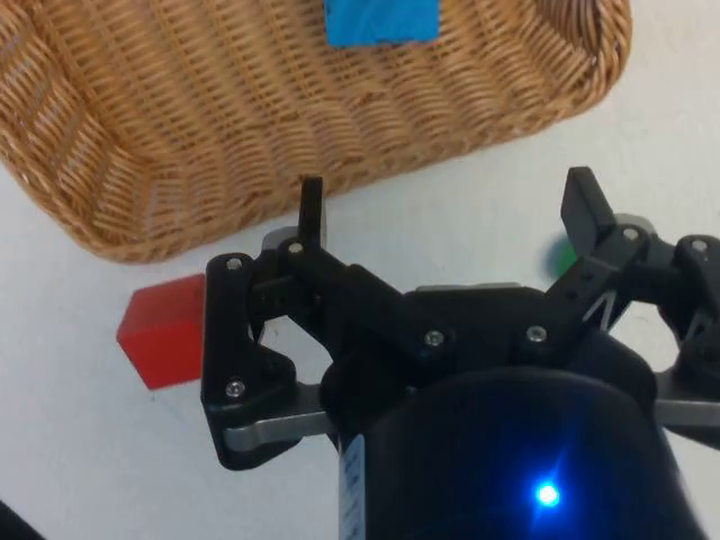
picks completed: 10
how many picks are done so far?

10 picks are done so far.

If you measured straight from the blue cube located at <380, 19> to the red cube located at <164, 329> with a ruler, what would you get? [inches]

8.7

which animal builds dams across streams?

Beavers build dams across streams.

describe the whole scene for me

A black two-finger gripper reaches in from the bottom of the view over a white surface. A woven basket with a blue block in it fills much of the top, and a red block sits outside it on the left. Something green is partly hidden behind the gripper's right finger.

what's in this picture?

A black robot gripper with its fingers open over a white surface, next to a wicker basket and some coloured objects.

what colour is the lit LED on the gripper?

Bright blue

What's the range from the camera to the blue cube located at <380, 19>? [inches]

11.7

